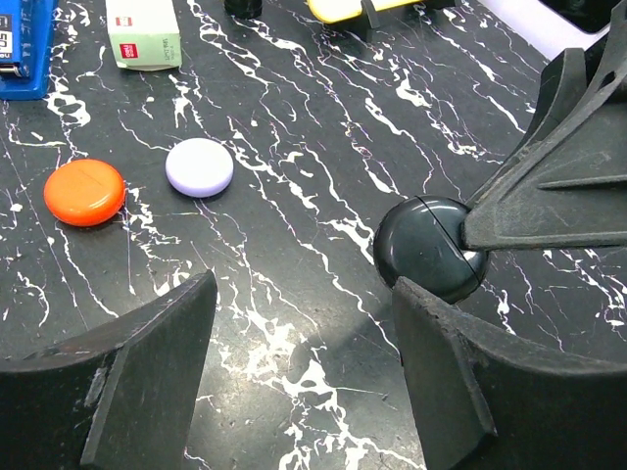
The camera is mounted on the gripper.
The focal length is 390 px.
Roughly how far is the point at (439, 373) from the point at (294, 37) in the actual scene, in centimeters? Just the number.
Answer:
40.2
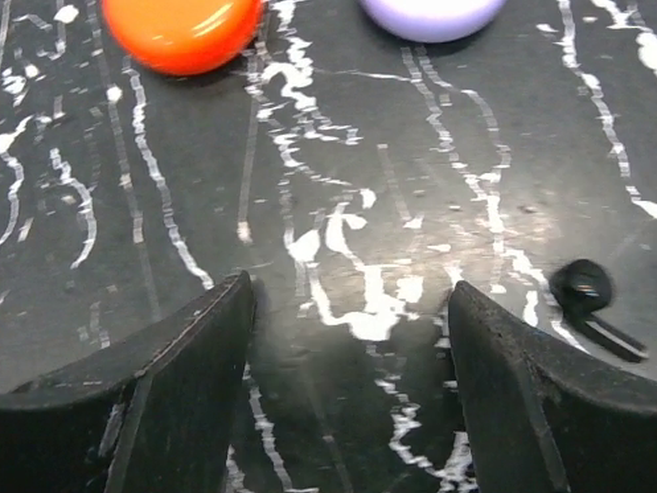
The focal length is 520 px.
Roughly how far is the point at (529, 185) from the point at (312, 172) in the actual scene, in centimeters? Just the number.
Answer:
6.7
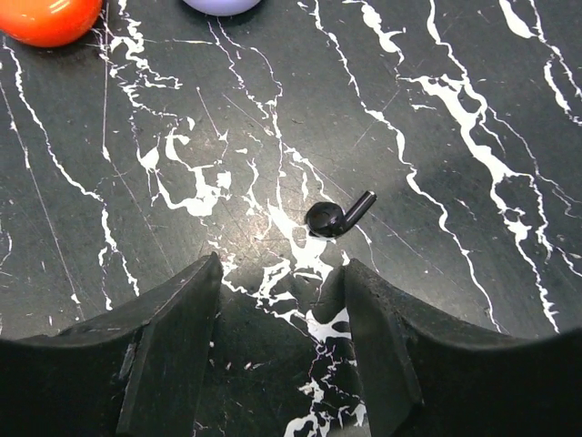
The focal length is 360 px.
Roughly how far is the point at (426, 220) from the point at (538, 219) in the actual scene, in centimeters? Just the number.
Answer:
5.4
